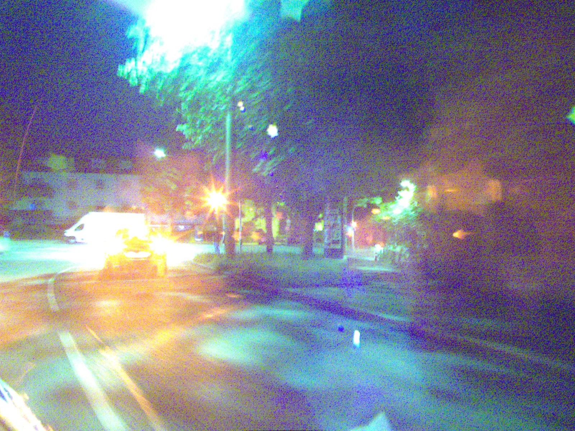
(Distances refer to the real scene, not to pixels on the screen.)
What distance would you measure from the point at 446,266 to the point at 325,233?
46.8 m

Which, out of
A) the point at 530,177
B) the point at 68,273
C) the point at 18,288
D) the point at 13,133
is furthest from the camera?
the point at 13,133

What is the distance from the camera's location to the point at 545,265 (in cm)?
759

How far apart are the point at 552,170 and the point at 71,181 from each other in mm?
50561

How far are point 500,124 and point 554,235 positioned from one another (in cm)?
301

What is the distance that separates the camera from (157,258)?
33.8 feet

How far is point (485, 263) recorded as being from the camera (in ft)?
30.8

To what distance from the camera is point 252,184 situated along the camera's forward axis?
19586 millimetres

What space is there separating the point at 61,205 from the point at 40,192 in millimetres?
2802

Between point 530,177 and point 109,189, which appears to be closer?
point 530,177

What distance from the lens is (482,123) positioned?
6.12 m

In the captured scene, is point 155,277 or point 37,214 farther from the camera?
point 37,214

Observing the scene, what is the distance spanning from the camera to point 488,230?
10.9 m

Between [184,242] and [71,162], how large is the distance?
72.7ft

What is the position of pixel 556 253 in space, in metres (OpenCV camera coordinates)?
(5.66, 0.78, 7.54)

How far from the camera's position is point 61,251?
96.6ft

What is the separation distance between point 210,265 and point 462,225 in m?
9.51

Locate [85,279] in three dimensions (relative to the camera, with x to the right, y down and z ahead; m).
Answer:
(-6.26, 1.92, 11.11)

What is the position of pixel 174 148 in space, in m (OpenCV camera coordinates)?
(-11.52, -6.59, 36.47)

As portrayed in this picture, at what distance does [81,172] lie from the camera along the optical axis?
4666cm

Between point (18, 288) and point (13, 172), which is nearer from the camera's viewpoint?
point (18, 288)

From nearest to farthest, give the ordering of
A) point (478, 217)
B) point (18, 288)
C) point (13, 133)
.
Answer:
point (18, 288)
point (478, 217)
point (13, 133)

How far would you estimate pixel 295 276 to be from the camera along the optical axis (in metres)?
9.29
